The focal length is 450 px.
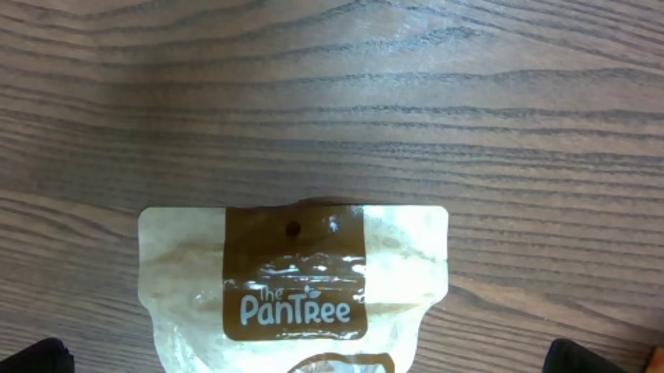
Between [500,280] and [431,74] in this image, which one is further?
[500,280]

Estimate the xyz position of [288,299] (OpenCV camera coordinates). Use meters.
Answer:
(-0.021, 0.055, 0.211)

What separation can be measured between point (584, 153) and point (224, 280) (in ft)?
0.616

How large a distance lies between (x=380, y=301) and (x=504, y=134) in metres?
0.101

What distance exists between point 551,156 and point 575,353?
162 millimetres

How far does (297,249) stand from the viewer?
0.215 m

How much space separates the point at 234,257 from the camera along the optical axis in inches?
8.38

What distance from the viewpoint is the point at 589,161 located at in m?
0.230

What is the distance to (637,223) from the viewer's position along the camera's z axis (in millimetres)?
241

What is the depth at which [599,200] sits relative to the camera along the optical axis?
0.774 ft

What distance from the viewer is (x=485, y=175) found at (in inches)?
8.96

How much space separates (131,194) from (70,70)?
0.064m

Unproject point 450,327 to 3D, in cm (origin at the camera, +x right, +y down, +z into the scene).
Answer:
(6.5, 7.9, 24.9)

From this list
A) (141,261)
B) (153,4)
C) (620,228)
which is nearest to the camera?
(153,4)

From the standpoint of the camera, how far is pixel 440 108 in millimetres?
218

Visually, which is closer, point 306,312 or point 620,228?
point 306,312

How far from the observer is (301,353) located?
21.5 cm

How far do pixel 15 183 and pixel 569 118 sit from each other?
27.5cm

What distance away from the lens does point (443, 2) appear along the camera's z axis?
0.674 ft

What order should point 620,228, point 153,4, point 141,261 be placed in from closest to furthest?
point 153,4
point 141,261
point 620,228

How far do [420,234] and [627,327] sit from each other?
0.138 metres

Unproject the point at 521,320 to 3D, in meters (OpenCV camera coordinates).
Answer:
(0.105, 0.075, 0.251)

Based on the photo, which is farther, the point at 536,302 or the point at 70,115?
the point at 536,302
